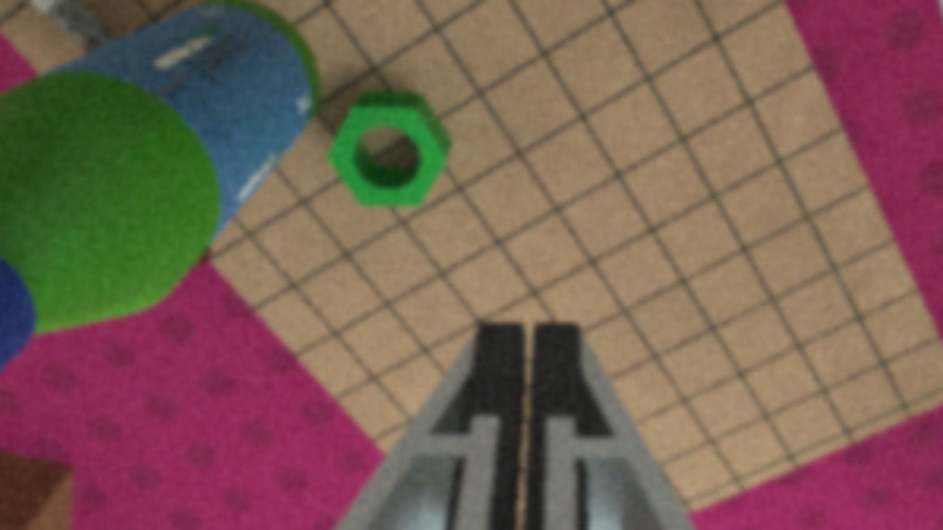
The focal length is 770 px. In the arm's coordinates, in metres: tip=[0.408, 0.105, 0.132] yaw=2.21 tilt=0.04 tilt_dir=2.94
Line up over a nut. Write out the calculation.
Nut: pixel (373, 171)
Going straight down, the gripper lands at: (532, 52)
Gap right in the picture ≈ -0.061 m
Gap up in the picture ≈ -0.043 m
Picture right, in the arm's axes = (cos(yaw), sin(yaw)) = (cos(2.21), sin(2.21)) = (-0.597, 0.803)
Picture up, in the arm's axes = (-sin(yaw), cos(yaw)) = (-0.803, -0.597)
Move = gap right × picture right + gap up × picture up = -0.061 × (-0.597, 0.803) + (-0.043) × (-0.803, -0.597) = (0.071, -0.023) m
Target = tip + move = (0.408, 0.105) + (0.071, -0.023) = (0.479, 0.082) m
Distance to move = √(0.071² + (-0.023)²) = 0.075 m
Already lined up (within 0.02 m)? 0.075 ≥ 0.02, so no
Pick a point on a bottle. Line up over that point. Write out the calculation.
Bottle: pixel (70, 200)
Going straight down, the gripper lands at: (532, 52)
Gap right in the picture ≈ -0.093 m
Gap up in the picture ≈ 0.003 m
Picture right, in the arm's axes = (cos(yaw), sin(yaw)) = (cos(2.21), sin(2.21)) = (-0.597, 0.803)
Picture up, in the arm's axes = (-sin(yaw), cos(yaw)) = (-0.803, -0.597)
Move = gap right × picture right + gap up × picture up = -0.093 × (-0.597, 0.803) + 0.003 × (-0.803, -0.597) = (0.053, -0.076) m
Target = tip + move = (0.408, 0.105) + (0.053, -0.076) = (0.461, 0.029) m
Distance to move = √(0.053² + (-0.076)²) = 0.093 m
Already lined up (within 0.02 m)? 0.093 ≥ 0.02, so no
